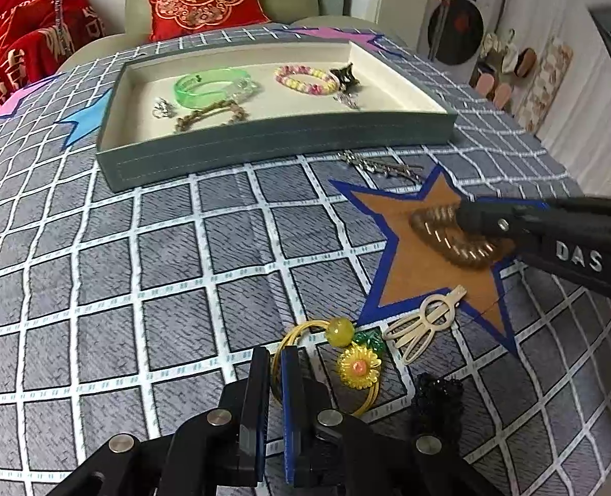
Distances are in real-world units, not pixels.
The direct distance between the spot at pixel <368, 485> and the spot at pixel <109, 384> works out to 12.3 centimetres.
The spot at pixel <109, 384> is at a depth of 11.4 centimetres.
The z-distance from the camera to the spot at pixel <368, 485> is 4.9 centimetres.
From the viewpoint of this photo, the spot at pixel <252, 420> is 7.0 centimetres away.
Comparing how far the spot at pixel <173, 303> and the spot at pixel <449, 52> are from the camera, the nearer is the spot at pixel <173, 303>.
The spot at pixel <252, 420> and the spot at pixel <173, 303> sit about 9.2 centimetres from each other.
